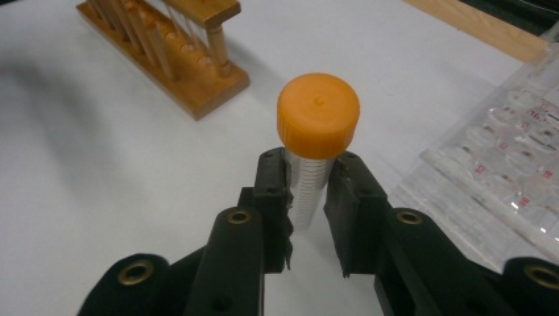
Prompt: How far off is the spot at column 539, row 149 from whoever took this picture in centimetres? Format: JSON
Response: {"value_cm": 16.2}

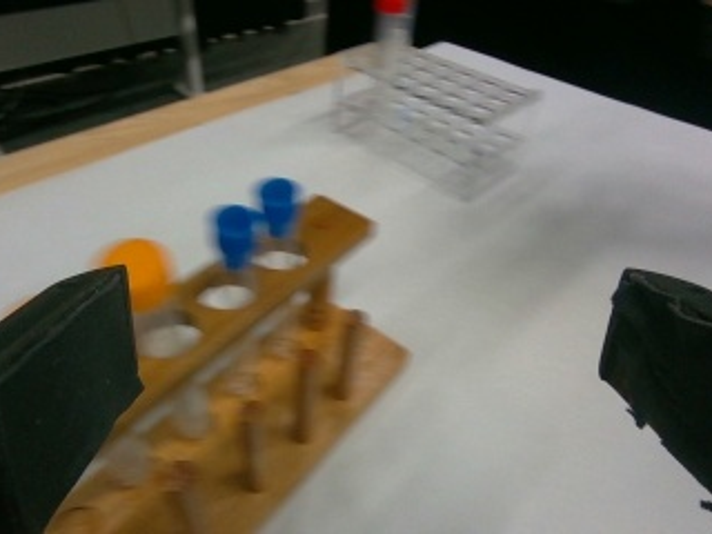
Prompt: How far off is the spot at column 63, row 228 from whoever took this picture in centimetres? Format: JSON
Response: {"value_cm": 33.1}

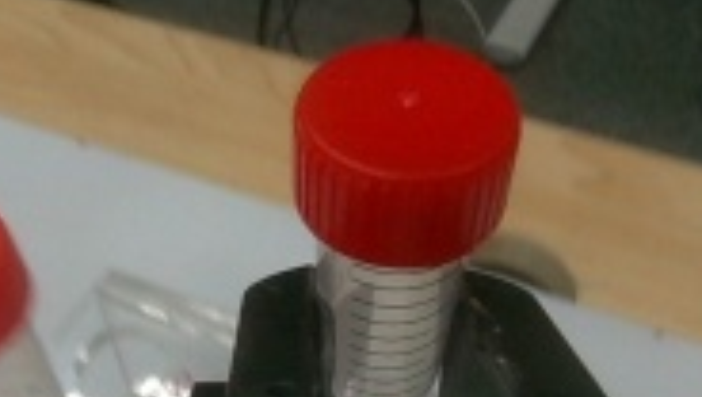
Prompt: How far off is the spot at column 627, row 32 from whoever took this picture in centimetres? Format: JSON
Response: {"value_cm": 141.2}

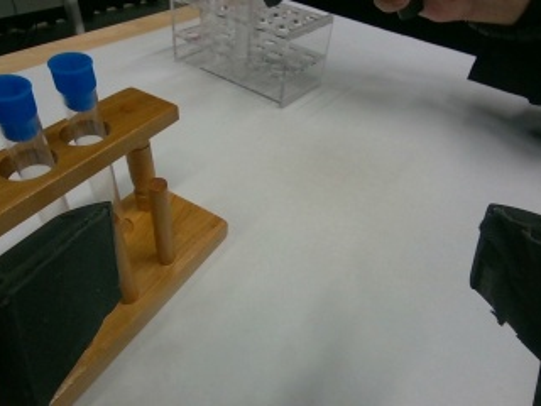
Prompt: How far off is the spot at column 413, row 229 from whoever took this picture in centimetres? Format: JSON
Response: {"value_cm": 26.5}

